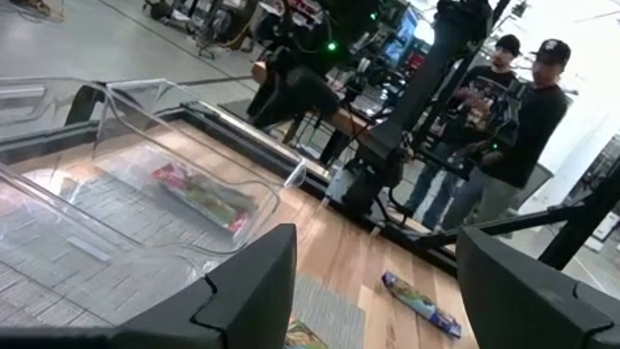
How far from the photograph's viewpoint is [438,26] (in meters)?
0.673

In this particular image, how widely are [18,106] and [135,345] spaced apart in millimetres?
488

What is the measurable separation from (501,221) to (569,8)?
4.125m

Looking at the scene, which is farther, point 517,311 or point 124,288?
point 124,288

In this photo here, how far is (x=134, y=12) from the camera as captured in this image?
4.489 meters

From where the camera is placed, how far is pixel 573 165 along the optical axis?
372.2 cm

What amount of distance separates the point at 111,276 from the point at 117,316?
4.5cm

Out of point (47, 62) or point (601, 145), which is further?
point (601, 145)

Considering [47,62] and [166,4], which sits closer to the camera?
[47,62]

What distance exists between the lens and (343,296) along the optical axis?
529mm

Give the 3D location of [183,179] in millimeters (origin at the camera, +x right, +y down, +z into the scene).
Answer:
(-168, 7, 584)

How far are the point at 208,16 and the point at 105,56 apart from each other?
5.615 feet

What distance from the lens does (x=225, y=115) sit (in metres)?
0.861

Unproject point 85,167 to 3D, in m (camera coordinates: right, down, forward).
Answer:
(-0.253, -0.007, 0.501)

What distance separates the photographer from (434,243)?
0.755 meters

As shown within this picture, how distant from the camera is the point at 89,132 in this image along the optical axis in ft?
1.828

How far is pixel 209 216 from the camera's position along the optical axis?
53.2 centimetres

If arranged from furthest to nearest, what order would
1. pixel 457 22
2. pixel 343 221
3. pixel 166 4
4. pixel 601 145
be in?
pixel 166 4 > pixel 601 145 > pixel 343 221 > pixel 457 22

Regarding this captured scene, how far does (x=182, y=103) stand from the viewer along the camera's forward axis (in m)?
0.800

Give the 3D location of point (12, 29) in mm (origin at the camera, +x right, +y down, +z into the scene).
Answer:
(-1884, -924, 2842)

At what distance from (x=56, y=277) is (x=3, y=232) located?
63 millimetres

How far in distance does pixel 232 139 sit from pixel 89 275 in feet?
1.486

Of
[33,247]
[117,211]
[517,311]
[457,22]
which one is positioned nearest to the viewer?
[517,311]
